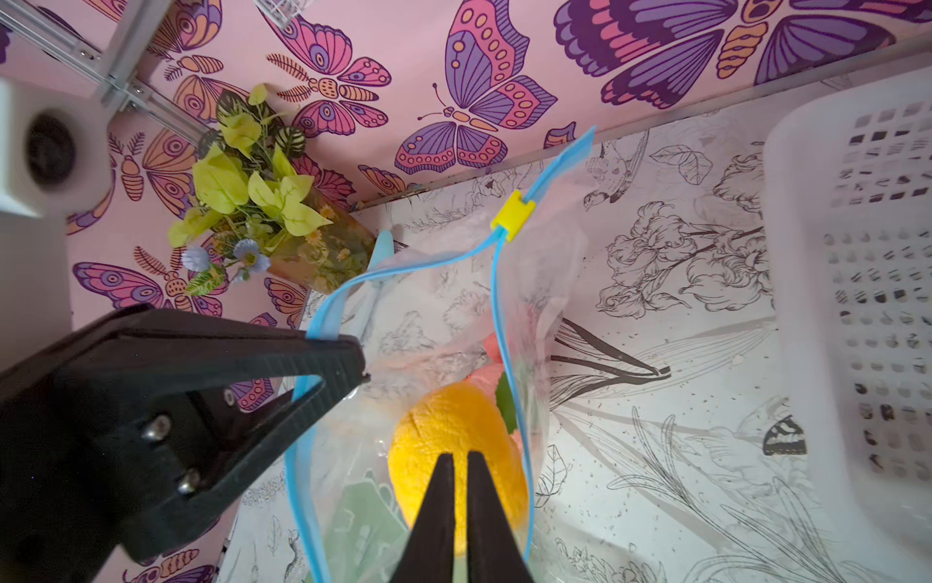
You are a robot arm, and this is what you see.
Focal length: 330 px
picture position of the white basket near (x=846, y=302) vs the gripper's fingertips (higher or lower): higher
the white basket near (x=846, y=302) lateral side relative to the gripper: right
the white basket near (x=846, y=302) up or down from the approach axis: down
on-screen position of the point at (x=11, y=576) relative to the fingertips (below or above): below
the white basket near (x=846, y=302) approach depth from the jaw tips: 161 mm
